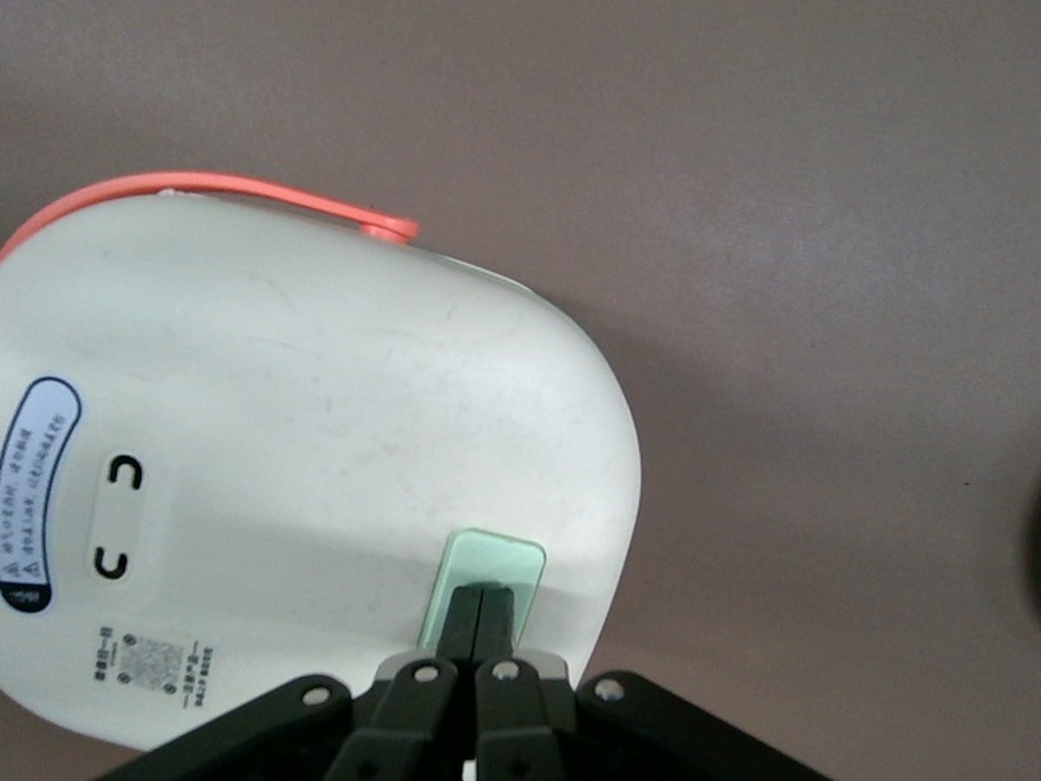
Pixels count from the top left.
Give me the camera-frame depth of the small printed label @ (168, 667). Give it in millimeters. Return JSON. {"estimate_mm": 164}
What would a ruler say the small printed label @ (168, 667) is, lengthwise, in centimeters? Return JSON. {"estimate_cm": 3}
